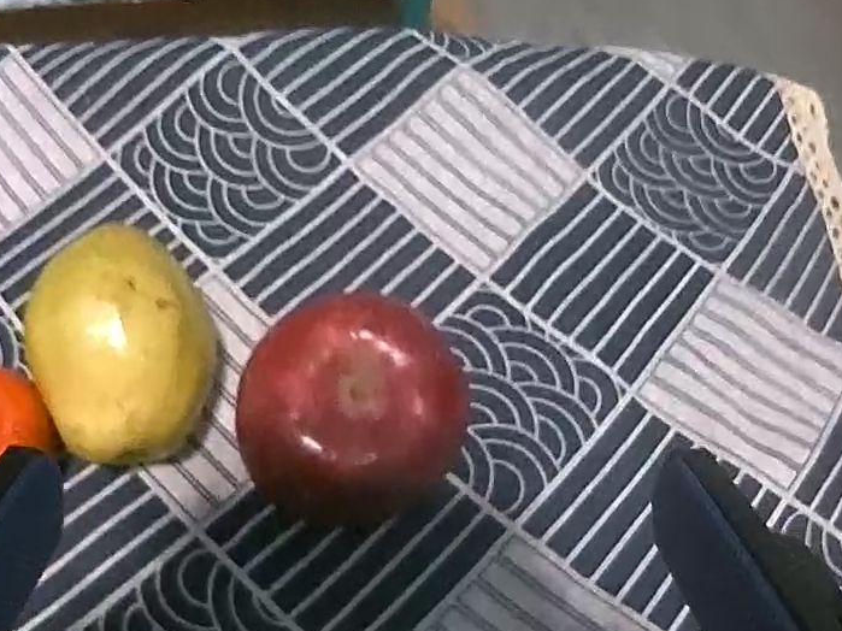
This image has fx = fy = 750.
If a scanner read the photo column by column starting from the right, which would it reach first: the dark red apple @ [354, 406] or the yellow-green fruit @ [121, 340]? Answer: the dark red apple
If the yellow-green fruit @ [121, 340] and the dark red apple were packed in a box in reverse order from how the photo shows them, which side would the yellow-green fruit @ [121, 340] be on, left or right? Answer: right
